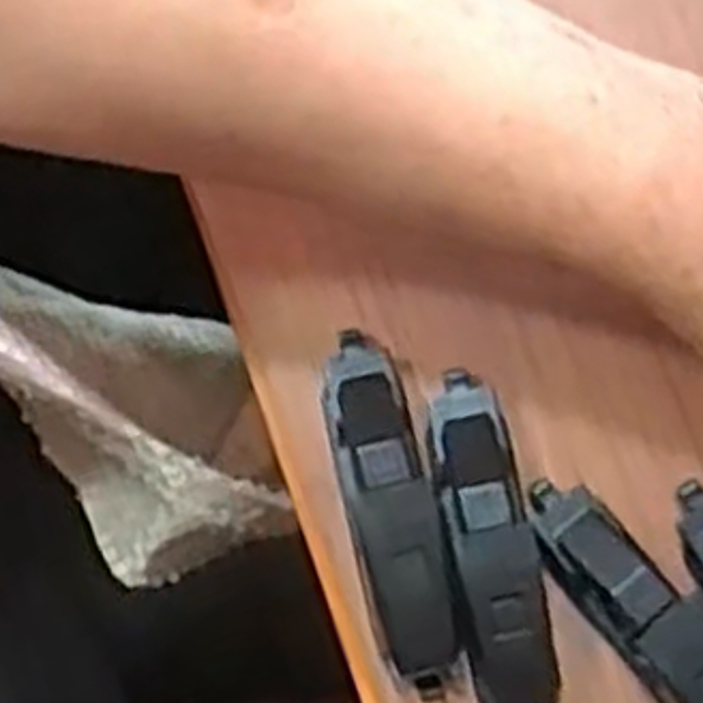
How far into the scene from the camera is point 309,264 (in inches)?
13.76

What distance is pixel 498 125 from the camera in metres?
0.269

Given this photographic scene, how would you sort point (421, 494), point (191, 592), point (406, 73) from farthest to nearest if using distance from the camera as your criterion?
point (191, 592)
point (421, 494)
point (406, 73)

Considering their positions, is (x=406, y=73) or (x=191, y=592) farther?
(x=191, y=592)

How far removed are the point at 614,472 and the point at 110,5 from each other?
0.535ft

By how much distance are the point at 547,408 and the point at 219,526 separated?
99 mm

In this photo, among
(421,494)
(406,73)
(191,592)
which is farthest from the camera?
(191,592)

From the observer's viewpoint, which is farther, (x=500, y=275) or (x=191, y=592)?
(x=191, y=592)

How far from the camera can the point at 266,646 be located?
540mm

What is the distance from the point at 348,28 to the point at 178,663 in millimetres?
328

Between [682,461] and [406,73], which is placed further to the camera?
[682,461]

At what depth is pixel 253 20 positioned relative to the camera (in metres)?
0.256

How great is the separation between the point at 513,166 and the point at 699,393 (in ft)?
0.322

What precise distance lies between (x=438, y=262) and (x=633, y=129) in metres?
0.084

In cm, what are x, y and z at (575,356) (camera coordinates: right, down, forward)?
(5.4, 0.1, 34.4)

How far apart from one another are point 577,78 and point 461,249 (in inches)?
3.05

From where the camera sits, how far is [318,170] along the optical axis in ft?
0.916

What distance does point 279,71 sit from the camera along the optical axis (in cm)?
26.0

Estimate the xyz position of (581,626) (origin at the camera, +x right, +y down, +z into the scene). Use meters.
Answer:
(0.054, 0.064, 0.342)

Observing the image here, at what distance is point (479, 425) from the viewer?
334 mm

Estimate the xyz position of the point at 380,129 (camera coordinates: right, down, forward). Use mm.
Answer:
(5, -42, 269)

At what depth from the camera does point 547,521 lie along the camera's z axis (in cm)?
33.3

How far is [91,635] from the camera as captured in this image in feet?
1.736
